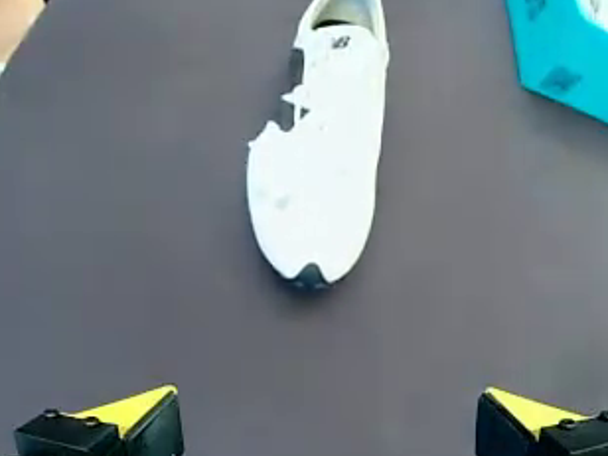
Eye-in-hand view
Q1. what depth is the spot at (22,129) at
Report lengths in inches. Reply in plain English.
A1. Seen from the camera, the spot at (22,129) lies at a depth of 14.5 in.

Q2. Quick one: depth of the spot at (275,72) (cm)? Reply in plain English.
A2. Seen from the camera, the spot at (275,72) lies at a depth of 41.8 cm.

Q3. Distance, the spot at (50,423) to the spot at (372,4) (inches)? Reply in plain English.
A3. The actual distance between the spot at (50,423) and the spot at (372,4) is close to 15.2 in.

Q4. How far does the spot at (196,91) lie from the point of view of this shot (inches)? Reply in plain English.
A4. In this image, the depth of the spot at (196,91) is roughly 15.8 in.

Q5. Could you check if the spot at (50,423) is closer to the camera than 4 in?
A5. Yes.

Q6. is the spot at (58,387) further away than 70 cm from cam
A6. No.

